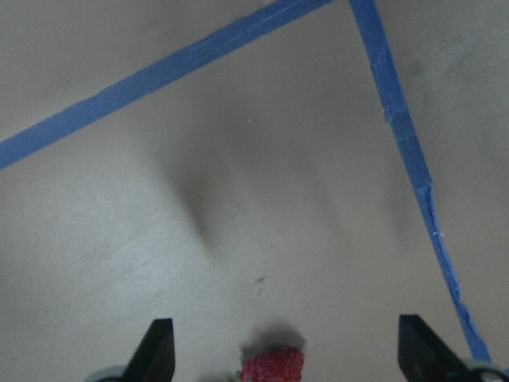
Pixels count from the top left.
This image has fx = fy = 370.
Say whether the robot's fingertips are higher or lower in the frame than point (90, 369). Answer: Higher.
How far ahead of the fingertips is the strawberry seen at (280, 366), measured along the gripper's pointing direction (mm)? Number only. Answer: 20
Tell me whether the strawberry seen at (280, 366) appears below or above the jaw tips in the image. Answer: Below.
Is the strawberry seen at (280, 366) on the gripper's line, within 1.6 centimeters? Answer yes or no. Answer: No.
